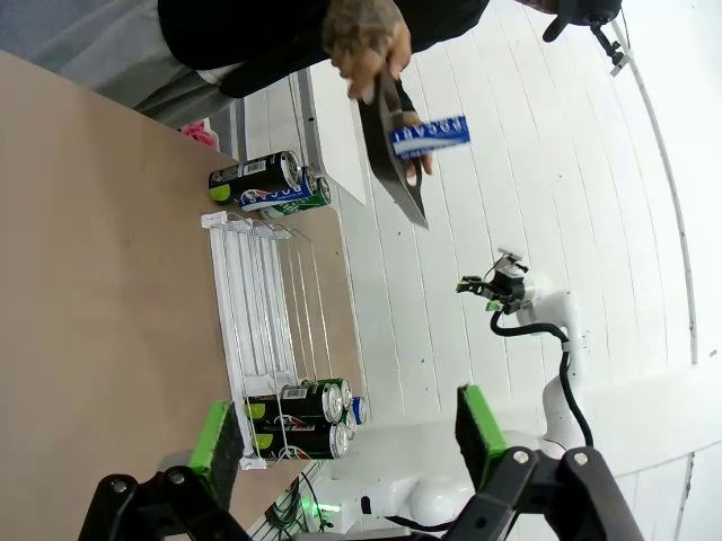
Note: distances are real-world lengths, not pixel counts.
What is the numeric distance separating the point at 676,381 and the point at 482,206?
4.849 feet

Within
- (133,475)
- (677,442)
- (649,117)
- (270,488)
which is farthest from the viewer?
(649,117)

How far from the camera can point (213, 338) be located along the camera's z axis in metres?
0.54

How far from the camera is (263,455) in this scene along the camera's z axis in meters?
0.56

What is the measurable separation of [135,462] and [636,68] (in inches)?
111.11

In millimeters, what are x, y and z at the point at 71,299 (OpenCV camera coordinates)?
(-272, 23, 318)

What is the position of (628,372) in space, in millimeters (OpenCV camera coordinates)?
(1449, 526, 1824)

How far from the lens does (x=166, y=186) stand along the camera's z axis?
0.48 metres

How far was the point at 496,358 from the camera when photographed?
2012 mm

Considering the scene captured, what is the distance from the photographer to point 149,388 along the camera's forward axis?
0.40 meters

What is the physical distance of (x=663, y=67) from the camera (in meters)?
1.79

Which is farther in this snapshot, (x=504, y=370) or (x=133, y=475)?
(x=504, y=370)

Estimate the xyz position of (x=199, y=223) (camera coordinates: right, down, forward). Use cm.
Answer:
(-22.7, -7.2, 54.6)

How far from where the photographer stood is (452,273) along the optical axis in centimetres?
208.1

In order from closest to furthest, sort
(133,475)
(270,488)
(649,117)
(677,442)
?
(133,475) < (270,488) < (677,442) < (649,117)

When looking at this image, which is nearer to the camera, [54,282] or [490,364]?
[54,282]

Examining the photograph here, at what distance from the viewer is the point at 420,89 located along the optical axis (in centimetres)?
216.0

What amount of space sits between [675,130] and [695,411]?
1.63 metres

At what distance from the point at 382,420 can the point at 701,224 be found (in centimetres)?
215.4

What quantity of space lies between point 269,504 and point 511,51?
8.086 ft

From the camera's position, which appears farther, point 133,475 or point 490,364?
point 490,364

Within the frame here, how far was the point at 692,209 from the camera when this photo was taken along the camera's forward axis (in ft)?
5.72

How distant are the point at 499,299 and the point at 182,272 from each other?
0.70m
